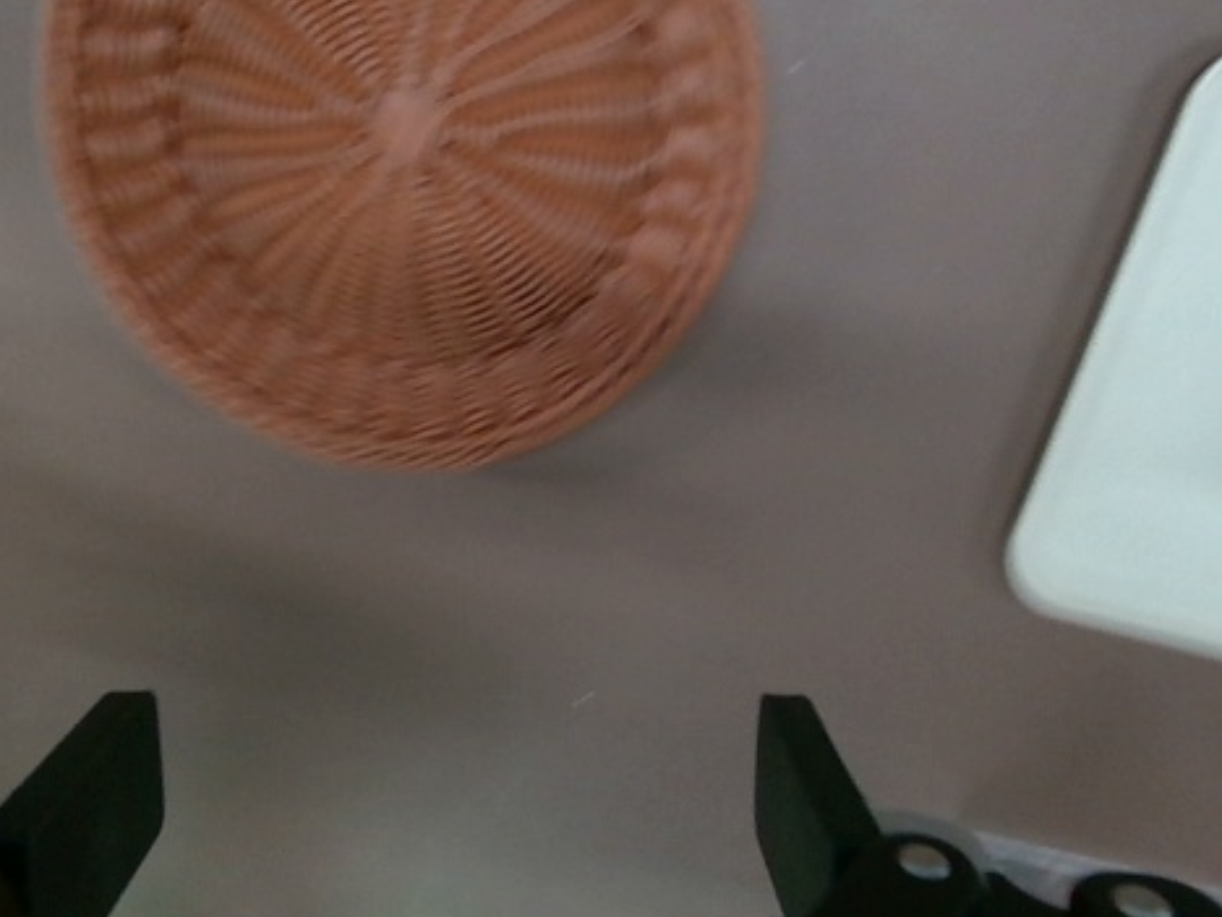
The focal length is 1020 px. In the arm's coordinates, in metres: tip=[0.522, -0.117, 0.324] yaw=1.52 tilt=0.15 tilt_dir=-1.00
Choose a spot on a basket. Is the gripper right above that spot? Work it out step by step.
Basket: at (406, 92)
Spot straight below the gripper: (590, 336)
Gap right in the picture: about -0.080 m
Gap up in the picture: about 0.103 m
Picture right, in the arm's axes = (cos(yaw), sin(yaw)) = (cos(1.52), sin(1.52)) = (0.051, 0.999)
Picture up, in the arm's axes = (-sin(yaw), cos(yaw)) = (-0.999, 0.051)
Move = gap right * picture right + gap up * picture up = -0.080 * (0.051, 0.999) + 0.103 * (-0.999, 0.051) = (-0.107, -0.075) m
Target = tip + move = (0.522, -0.117) + (-0.107, -0.075) = (0.415, -0.192) m
Distance to move = sqrt((-0.107)^2 + (-0.075)^2) = 0.131 m
Lined up (within 0.02 m)? 0.131 >= 0.02, so no
